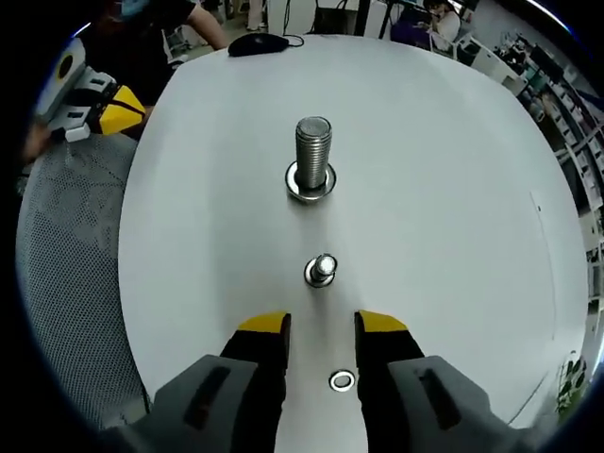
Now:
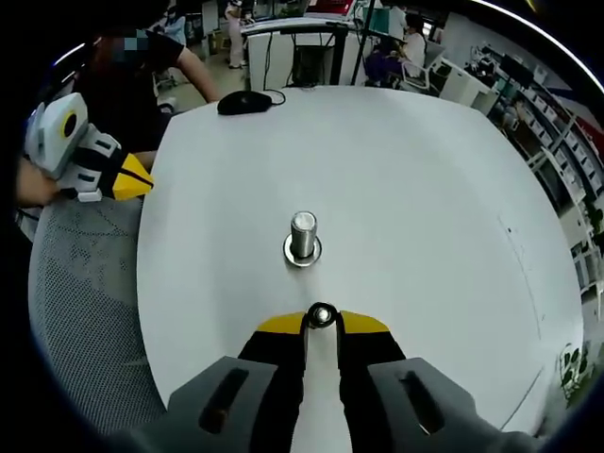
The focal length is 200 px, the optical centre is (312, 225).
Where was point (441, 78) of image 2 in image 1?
[468, 56]
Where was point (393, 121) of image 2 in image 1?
[421, 73]
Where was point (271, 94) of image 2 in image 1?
[289, 38]
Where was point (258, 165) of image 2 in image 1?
[267, 96]
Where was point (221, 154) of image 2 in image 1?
[227, 89]
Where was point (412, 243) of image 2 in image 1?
[445, 195]
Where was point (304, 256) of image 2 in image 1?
[312, 187]
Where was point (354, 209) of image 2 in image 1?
[378, 146]
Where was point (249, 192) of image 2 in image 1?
[254, 122]
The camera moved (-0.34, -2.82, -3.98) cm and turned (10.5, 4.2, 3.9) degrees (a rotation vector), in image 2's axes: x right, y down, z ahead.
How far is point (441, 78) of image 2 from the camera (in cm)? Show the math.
Same point in image 1: (468, 56)
Lens distortion: too large to triangulate
Depth by eye ≈ 217.5 cm
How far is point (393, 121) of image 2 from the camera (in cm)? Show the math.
Same point in image 1: (421, 73)
Lens distortion: too large to triangulate
Depth by eye ≈ 34.3 cm
